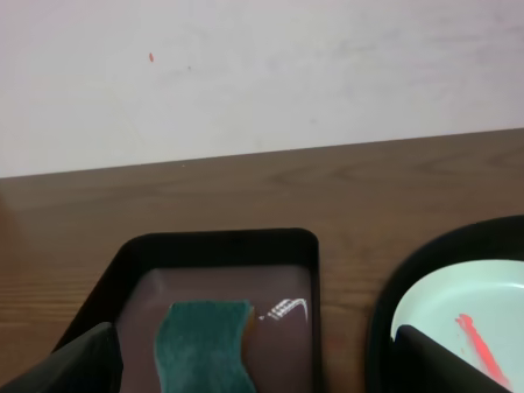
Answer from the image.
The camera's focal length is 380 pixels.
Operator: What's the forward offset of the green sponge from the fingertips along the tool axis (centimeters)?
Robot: 10.0 centimeters
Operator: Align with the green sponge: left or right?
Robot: left
